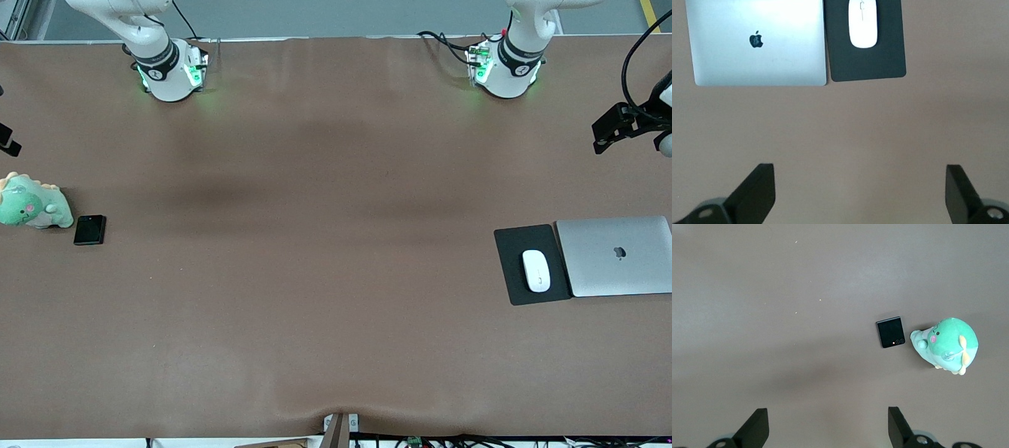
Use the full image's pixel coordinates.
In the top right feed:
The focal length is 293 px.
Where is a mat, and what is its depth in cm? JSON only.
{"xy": [887, 48], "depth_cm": 62.1}
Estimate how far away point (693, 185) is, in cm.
70.3
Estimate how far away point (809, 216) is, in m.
0.70
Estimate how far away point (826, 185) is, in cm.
68.1
